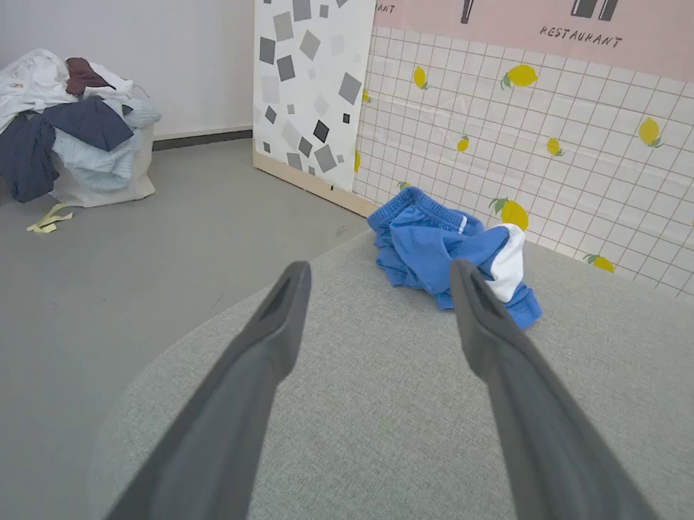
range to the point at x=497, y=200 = 39.3 in
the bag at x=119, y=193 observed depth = 48.4 in
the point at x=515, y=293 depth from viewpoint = 13.1 in
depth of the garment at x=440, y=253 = 12.3 in
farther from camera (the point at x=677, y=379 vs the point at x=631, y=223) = the point at x=631, y=223
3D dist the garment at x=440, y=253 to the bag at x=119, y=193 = 50.5 in
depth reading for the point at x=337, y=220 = 51.5 in
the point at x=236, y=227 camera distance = 48.1 in
